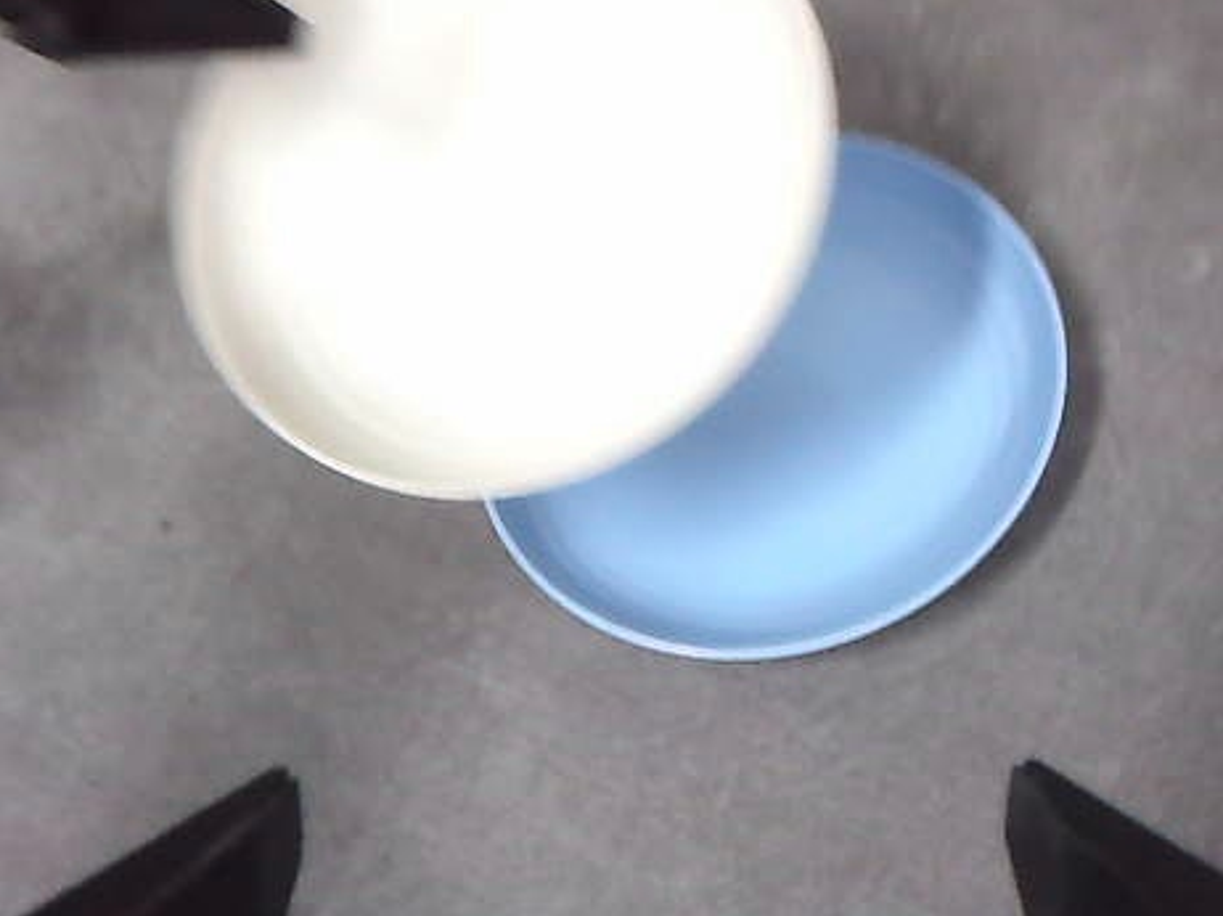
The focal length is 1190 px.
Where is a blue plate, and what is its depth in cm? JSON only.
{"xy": [845, 446], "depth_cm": 40.4}
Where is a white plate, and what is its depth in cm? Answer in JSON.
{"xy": [501, 178], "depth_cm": 36.6}
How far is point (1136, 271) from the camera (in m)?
0.412
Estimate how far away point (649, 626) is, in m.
0.380
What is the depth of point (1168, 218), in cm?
41.7
